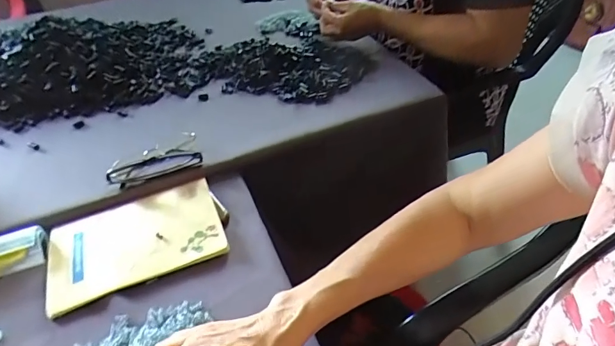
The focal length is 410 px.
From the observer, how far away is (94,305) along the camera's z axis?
461mm

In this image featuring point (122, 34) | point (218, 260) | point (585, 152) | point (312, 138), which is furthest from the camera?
point (122, 34)

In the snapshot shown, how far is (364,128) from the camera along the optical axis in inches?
25.67

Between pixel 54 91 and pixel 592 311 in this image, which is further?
pixel 54 91

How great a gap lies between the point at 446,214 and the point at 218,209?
0.297 meters

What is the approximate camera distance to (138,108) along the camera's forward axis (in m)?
0.739

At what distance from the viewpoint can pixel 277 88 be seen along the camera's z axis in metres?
0.744

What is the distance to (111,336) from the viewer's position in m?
0.429

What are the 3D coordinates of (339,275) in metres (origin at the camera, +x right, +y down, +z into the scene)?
(0.029, 0.094, 0.377)

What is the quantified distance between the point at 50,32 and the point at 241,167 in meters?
0.524

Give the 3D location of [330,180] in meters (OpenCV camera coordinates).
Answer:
(0.039, 0.012, 0.687)

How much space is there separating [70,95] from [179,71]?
0.680ft

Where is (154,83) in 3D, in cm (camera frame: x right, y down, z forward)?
(-30.0, -17.4, 79.8)

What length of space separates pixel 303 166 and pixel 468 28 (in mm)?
405

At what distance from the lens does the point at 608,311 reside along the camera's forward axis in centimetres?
22.3

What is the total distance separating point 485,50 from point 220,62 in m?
0.494

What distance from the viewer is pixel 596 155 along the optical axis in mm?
281

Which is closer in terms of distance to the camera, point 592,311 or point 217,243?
point 592,311

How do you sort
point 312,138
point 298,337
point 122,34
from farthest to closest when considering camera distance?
point 122,34 → point 312,138 → point 298,337

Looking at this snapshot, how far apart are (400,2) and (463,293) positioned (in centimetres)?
58.5

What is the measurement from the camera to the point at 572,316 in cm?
25.3

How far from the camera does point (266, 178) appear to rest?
64.9 cm

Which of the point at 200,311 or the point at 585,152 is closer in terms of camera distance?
the point at 585,152
